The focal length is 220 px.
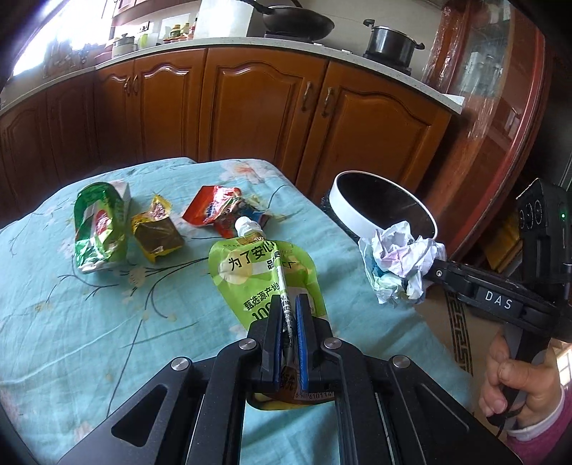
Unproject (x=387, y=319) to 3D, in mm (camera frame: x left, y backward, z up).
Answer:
(-94, -197, -75)

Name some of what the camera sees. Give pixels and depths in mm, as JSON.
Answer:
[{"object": "green spouted drink pouch", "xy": [257, 272], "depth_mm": 131}, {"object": "green snack bag", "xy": [98, 229], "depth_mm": 141}, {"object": "teal floral tablecloth", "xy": [107, 322], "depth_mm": 142}, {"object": "red wrapper", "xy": [218, 211], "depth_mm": 237}, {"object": "yellow-brown wrapper", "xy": [157, 236], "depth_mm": 188}]

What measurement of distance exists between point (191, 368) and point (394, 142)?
0.70 m

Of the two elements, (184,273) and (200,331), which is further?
(184,273)

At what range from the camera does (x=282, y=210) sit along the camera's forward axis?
29.6 centimetres

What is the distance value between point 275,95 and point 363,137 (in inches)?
11.90

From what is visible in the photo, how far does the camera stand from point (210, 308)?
181 mm

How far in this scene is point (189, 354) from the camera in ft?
0.48

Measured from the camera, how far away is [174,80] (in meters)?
0.63

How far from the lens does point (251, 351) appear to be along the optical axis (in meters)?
0.07

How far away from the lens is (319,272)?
0.751ft

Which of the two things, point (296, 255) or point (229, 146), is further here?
point (229, 146)

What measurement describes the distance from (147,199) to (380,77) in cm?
62.8

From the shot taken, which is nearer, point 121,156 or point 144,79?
point 144,79

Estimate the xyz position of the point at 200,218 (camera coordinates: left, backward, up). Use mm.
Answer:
(105, -243, 28)

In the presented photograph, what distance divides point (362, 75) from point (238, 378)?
69.1cm

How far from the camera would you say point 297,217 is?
288 millimetres

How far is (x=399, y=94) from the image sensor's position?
474mm
